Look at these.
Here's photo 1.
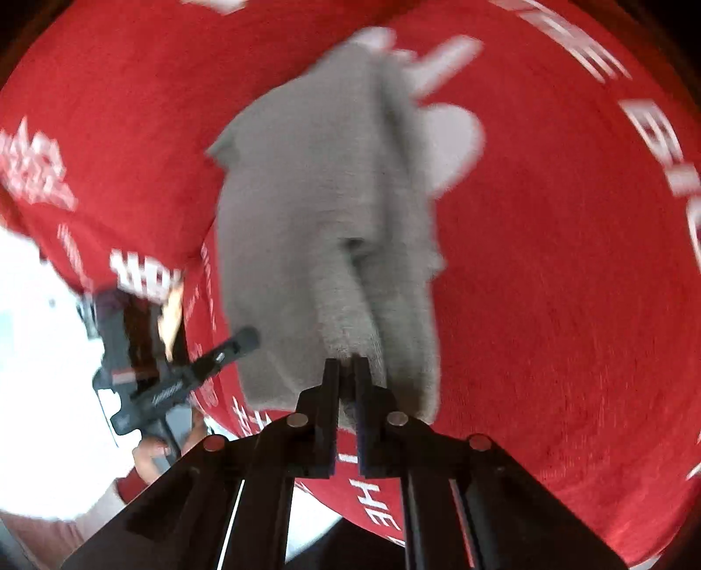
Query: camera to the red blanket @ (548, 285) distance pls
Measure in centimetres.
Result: Approximately 8.4 cm.
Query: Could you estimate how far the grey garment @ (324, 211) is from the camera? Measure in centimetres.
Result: Roughly 13.9 cm.
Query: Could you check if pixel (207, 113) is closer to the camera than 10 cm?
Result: no
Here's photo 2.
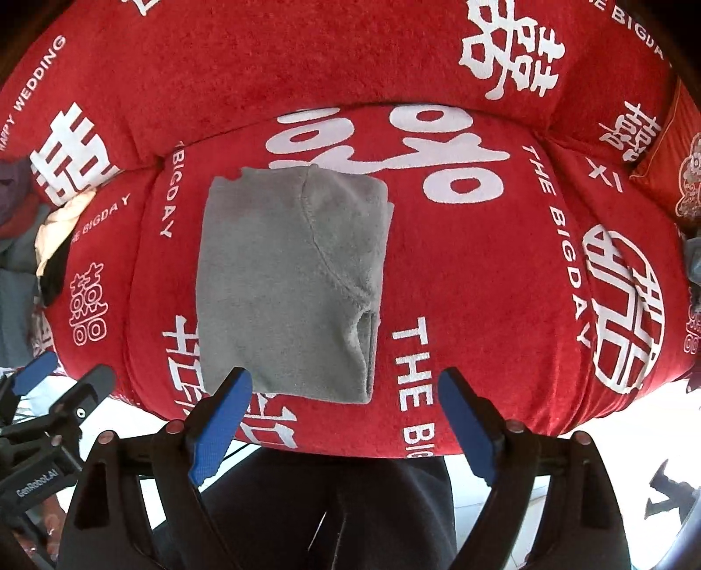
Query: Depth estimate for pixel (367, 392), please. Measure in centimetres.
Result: Around 25.3 cm.
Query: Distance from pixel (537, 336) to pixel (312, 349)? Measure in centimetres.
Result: About 26.8 cm.
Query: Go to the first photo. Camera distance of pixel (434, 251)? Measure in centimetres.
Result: It's about 12.0 cm away.
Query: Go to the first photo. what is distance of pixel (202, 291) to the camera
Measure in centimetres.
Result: 57.5 cm, roughly.
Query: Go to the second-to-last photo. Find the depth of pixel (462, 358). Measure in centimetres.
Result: The depth is 11.5 cm.
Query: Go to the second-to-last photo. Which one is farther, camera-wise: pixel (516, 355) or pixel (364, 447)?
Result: Pixel (516, 355) sits farther back.
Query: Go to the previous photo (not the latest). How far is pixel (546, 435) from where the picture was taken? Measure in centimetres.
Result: Looks like 8.0 cm.
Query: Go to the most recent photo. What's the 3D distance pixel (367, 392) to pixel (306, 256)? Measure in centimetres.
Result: ~14.6 cm
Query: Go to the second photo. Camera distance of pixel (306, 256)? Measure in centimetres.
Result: About 26.3 cm.
